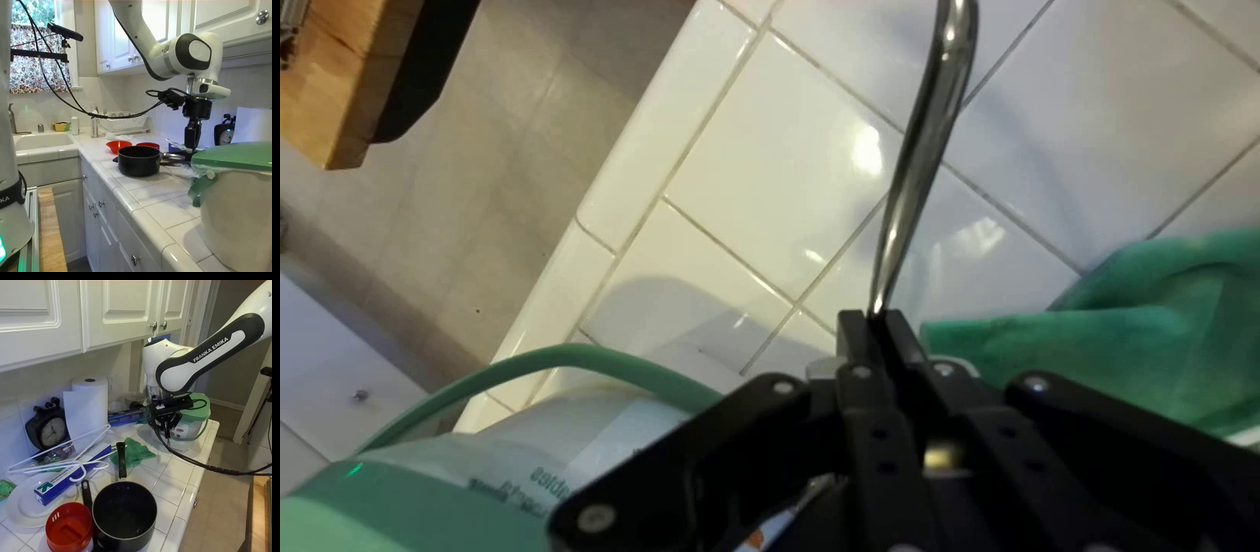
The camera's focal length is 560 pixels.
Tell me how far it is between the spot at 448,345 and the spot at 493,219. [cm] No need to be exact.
approximately 48 cm
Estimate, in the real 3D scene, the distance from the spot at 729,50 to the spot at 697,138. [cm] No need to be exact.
approximately 5 cm
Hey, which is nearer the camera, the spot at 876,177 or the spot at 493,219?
the spot at 876,177
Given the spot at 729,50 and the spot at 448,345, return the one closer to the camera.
the spot at 729,50
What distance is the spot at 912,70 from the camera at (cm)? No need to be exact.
approximately 28 cm
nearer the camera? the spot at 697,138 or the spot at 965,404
the spot at 965,404
